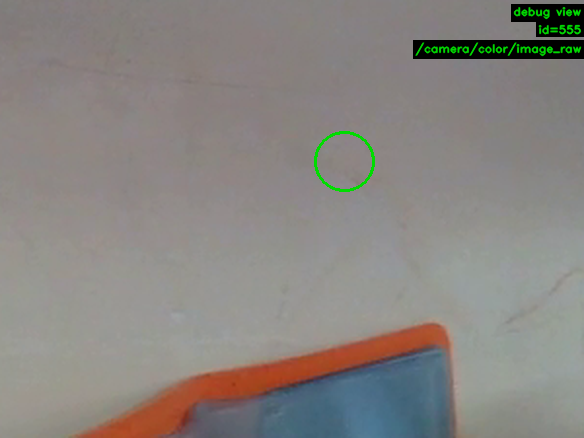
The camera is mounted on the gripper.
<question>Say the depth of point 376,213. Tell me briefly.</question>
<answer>It's about 17.1 cm away.</answer>
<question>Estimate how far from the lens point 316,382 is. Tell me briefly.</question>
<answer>Its depth is about 14.9 cm.</answer>
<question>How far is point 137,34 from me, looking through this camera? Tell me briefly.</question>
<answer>13.3 cm, roughly.</answer>
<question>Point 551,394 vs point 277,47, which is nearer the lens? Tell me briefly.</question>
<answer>Point 277,47 is in front.</answer>
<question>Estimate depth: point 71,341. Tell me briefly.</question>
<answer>The depth is 12.3 cm.</answer>
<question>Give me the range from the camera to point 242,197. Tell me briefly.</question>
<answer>Maybe 14.7 cm.</answer>
